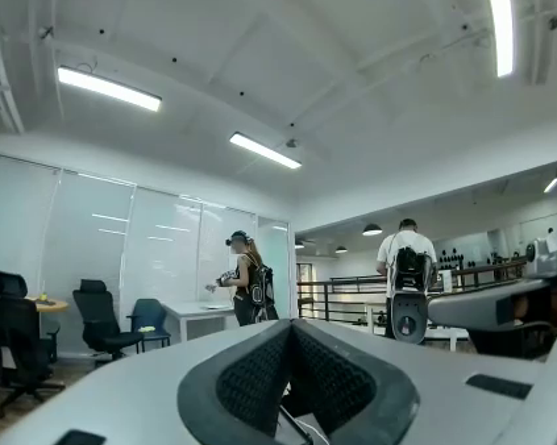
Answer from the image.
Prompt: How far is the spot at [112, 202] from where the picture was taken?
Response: Around 228.4 centimetres

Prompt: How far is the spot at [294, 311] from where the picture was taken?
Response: Around 403.2 centimetres

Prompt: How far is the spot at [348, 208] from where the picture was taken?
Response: Around 364.2 centimetres

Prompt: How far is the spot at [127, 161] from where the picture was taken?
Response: Around 250.5 centimetres

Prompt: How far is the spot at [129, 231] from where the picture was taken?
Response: Around 238.6 centimetres

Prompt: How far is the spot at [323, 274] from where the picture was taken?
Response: Around 544.4 centimetres

